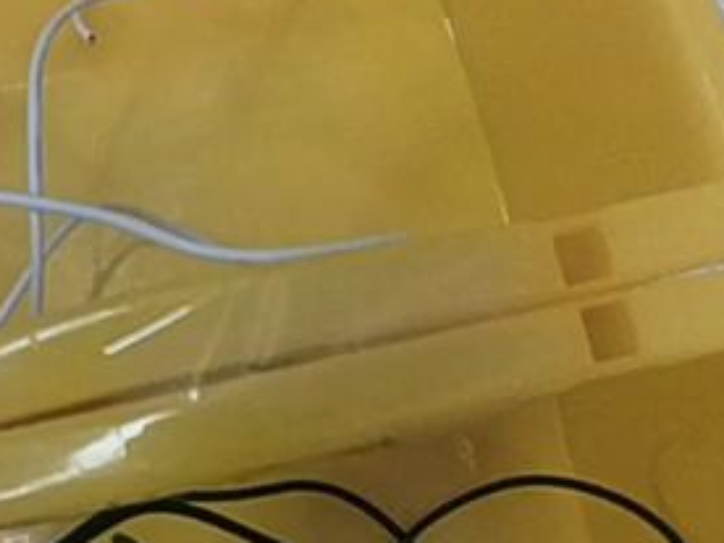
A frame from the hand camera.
Tell me which of point (205,161) and the yellow bins at (229,331) is more distant from the lens. Reply in plain English.
Of point (205,161) and the yellow bins at (229,331), the one farther from the camera is point (205,161).
Is point (171,421) at a shallower depth than point (32,22)?
Yes.
What's the distance from my viewpoint to point (59,74)? Reply in plain English.
Point (59,74) appears at a camera distance of 17.7cm.
At what distance from the camera does point (103,292) appear? Reply in plain English.
From the lens, point (103,292) is about 16.9cm away.
How far away does point (208,6) sit from the point where this was shot? Reply in plain English.
From the lens, point (208,6) is about 18.5cm away.
Estimate, in the real 3D scene, the distance from the yellow bins at (229,331) to point (32,22). Reply in plain English.
The distance separating the yellow bins at (229,331) and point (32,22) is roughly 11.5cm.
How far would I have to move to get from point (205,161) to point (392,43) in a straight line? Reply in plain English.
As the crow flies, point (205,161) to point (392,43) is 4.8cm.
In this picture, how far from the camera is point (392,43)? Reply in plain English.
The camera is separated from point (392,43) by 19.1cm.
